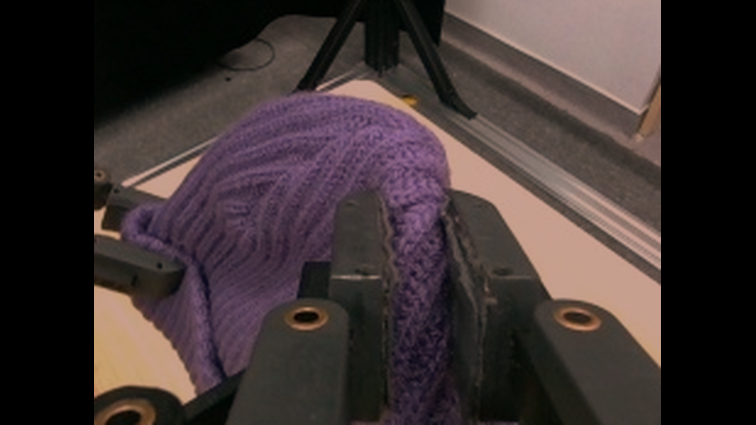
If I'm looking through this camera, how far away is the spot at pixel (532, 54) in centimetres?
158

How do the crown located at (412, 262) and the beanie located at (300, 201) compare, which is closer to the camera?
crown

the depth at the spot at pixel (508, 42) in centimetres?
162

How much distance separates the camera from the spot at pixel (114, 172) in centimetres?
139

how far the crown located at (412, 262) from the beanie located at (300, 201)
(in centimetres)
6

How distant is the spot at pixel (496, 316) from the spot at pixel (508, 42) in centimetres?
168

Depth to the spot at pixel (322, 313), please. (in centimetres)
7

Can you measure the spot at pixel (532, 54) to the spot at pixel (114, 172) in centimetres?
123

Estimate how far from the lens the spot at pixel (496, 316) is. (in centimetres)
8

